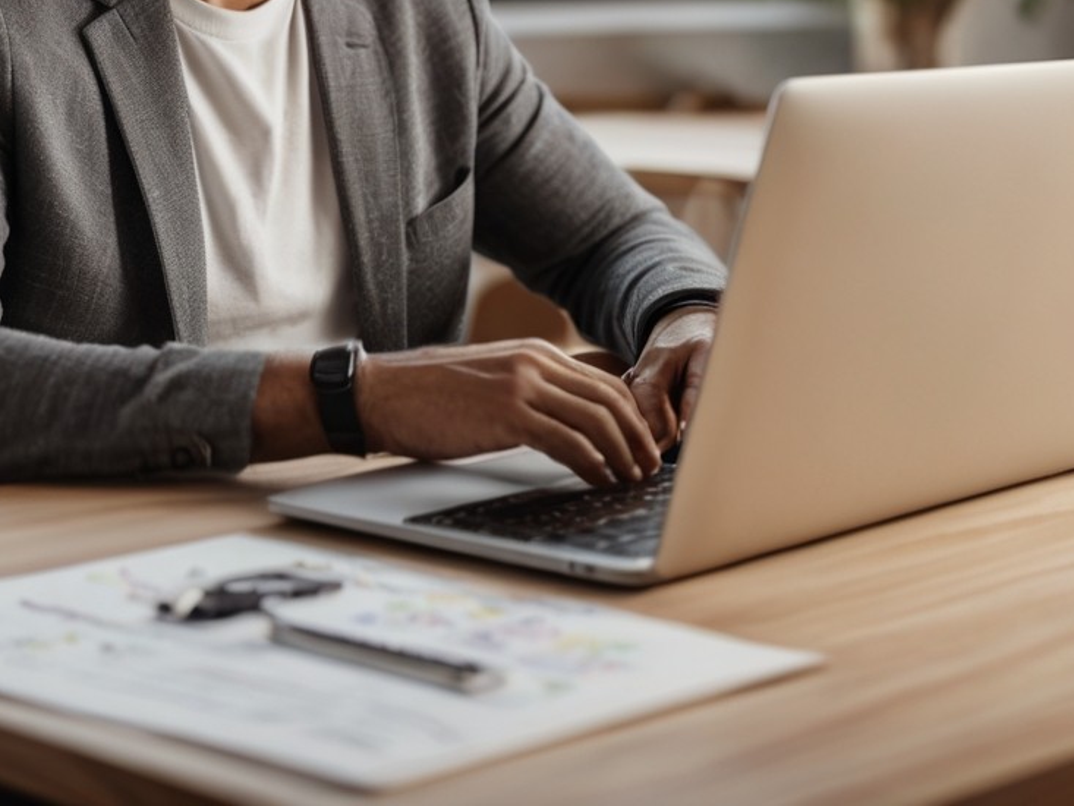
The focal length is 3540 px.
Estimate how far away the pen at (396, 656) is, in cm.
170.1
